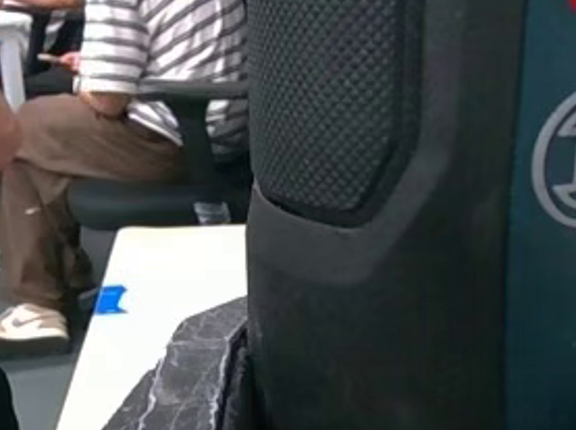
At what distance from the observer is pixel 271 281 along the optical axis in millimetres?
71

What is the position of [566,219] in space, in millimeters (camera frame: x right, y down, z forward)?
(21, 0, 62)

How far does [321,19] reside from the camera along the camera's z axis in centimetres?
6.3

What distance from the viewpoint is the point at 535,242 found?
6.1 cm

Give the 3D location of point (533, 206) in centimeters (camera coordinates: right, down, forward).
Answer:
(1.8, -0.1, 6.0)

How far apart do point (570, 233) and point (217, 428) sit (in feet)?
0.105

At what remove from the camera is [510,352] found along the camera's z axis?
0.208 ft

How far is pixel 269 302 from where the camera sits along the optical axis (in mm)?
72

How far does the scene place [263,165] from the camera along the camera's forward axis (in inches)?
2.79

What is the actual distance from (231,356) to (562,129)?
37 millimetres

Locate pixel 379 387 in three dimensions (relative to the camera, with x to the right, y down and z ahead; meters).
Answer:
(0.007, 0.014, 0.066)

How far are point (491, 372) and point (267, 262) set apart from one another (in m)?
0.021

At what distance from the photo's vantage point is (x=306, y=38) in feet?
0.210

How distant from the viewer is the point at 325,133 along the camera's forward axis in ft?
0.210

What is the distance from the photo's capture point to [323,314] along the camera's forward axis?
67 millimetres

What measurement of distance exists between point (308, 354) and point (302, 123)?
0.019 metres
